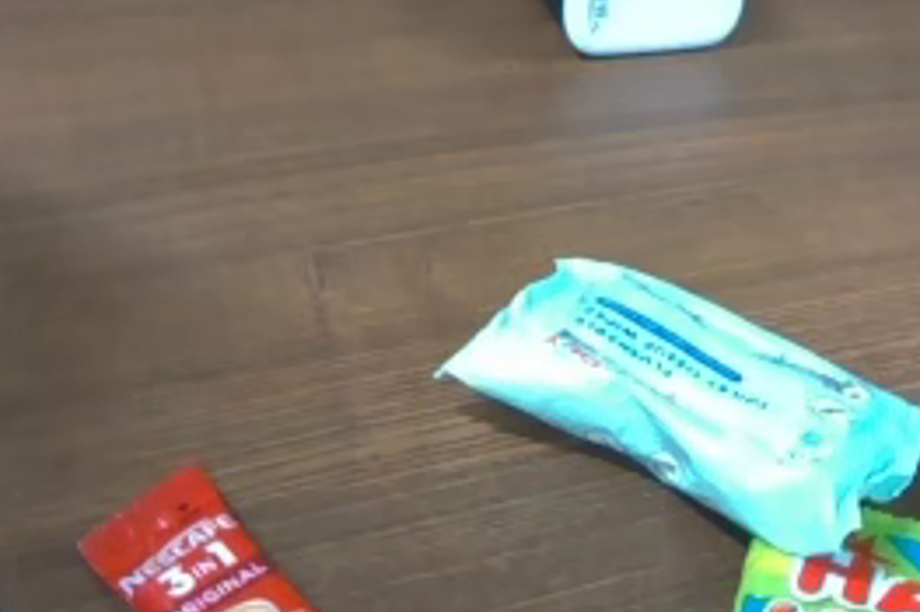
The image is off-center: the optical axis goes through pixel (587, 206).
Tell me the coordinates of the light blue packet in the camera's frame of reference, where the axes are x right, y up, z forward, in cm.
(0.9, -4.3, 32.3)

